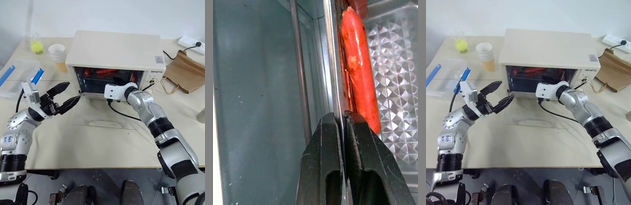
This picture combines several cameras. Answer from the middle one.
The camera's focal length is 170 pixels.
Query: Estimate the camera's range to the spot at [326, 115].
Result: 8.4cm.
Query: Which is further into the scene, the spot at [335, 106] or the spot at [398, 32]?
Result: The spot at [398, 32].
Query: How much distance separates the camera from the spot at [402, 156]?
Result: 21.7cm.
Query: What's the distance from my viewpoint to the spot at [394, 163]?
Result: 6.1cm.
